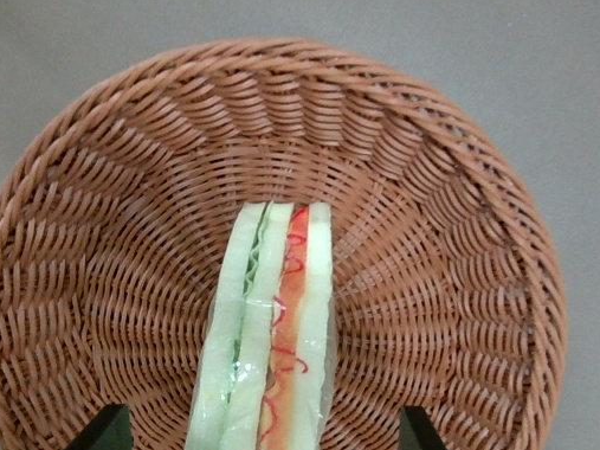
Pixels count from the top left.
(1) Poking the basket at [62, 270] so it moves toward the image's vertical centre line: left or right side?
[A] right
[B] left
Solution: B
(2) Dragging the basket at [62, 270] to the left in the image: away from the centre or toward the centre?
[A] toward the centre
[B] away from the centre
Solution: B
